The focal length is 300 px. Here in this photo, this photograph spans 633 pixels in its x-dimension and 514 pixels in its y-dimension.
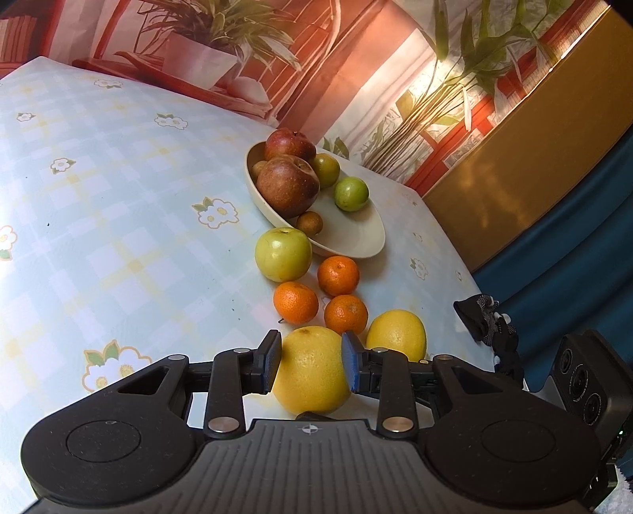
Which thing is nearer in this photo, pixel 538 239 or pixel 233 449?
pixel 233 449

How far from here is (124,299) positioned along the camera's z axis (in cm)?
16.7

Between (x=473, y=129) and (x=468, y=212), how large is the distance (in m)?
0.264

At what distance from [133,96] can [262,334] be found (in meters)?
0.358

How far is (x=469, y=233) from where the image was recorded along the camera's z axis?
84.3 centimetres

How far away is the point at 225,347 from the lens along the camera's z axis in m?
0.192

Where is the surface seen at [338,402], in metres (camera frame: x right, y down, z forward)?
(0.016, 0.082, 0.160)

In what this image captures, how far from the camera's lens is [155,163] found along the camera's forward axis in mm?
254

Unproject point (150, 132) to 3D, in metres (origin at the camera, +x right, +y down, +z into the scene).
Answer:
(-0.184, -0.150, 0.278)

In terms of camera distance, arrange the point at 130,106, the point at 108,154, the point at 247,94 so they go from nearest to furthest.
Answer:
the point at 108,154
the point at 130,106
the point at 247,94

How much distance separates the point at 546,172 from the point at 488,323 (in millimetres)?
587

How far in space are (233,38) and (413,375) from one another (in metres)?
0.564

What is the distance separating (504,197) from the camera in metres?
0.738

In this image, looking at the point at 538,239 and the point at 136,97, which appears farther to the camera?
the point at 538,239

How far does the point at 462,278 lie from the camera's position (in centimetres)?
53.4

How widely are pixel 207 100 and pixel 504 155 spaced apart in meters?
0.786

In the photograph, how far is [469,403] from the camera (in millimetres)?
62

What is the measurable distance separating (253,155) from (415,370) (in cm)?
29.6

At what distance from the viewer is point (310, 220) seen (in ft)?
0.969

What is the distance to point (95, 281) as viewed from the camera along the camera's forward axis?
6.29 inches

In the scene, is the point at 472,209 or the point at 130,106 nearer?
the point at 130,106

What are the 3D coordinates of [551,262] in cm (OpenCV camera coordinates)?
(69.1, -0.2, 63.9)

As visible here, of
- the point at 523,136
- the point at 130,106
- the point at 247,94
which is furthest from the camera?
the point at 523,136
